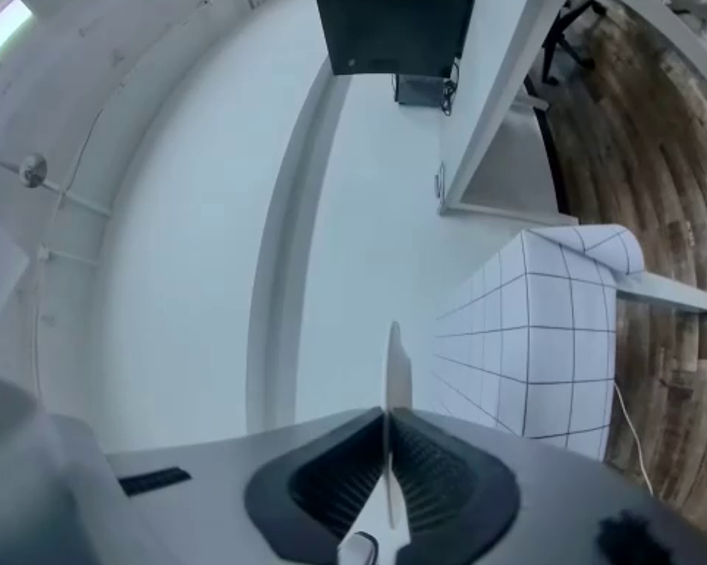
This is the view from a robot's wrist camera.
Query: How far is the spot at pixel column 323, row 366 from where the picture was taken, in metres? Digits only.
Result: 0.885
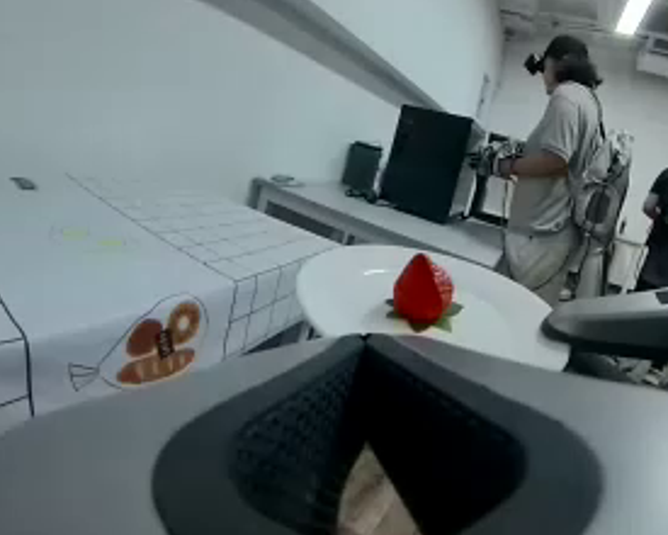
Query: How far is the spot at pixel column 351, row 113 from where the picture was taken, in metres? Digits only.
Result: 1.845
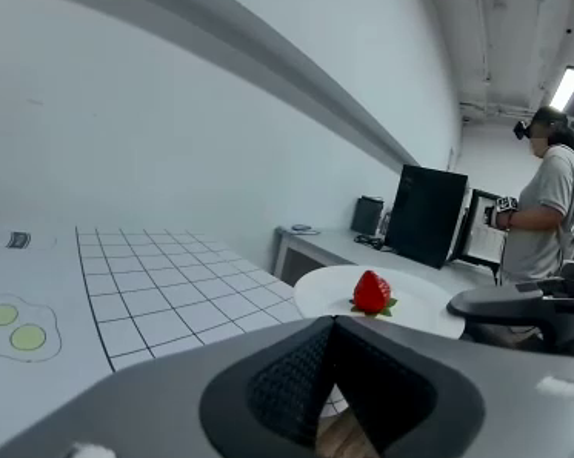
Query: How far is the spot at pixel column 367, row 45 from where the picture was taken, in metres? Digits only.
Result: 0.923
